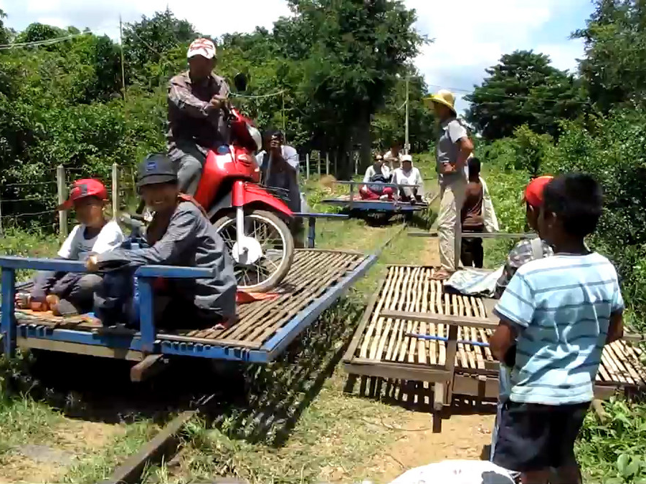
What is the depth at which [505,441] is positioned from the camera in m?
2.76

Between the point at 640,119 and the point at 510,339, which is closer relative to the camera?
the point at 510,339

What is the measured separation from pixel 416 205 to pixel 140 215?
1050 centimetres

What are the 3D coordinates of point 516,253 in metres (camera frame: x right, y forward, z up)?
(1.18, 4.34, -0.07)

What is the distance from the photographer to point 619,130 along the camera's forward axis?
37.8 ft

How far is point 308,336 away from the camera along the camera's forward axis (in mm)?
6444

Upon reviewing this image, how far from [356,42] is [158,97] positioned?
34.7 ft

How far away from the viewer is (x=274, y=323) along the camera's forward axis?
4.58 meters

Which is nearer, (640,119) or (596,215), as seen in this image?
(596,215)

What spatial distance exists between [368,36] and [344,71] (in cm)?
221

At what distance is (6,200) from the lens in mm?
9586

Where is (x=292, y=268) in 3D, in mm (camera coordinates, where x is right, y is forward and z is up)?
(-304, 6956, -257)

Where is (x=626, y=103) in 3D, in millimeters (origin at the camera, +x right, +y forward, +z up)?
(11324, 26732, 5184)

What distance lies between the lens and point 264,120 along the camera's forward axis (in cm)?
3103

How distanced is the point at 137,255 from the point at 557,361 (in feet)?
7.80

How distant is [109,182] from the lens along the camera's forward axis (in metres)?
12.4

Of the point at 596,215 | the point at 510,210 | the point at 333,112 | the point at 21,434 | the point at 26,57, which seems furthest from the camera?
the point at 333,112

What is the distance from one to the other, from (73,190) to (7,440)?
1.65m

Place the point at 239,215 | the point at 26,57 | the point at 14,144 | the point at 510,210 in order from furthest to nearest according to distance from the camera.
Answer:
the point at 26,57 → the point at 510,210 → the point at 14,144 → the point at 239,215

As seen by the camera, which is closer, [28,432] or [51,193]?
[28,432]

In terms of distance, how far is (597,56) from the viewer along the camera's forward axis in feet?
115

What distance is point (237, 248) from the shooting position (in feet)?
17.9

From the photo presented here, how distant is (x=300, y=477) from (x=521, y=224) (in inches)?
342
